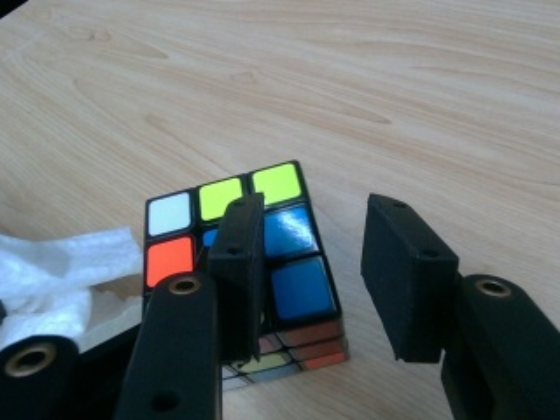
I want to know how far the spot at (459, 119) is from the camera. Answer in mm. 198 mm
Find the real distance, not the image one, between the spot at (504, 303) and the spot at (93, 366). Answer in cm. 6.9 cm
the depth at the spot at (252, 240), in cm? 7.7 cm
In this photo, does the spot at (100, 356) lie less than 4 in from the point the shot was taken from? yes
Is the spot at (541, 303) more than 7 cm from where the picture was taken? yes
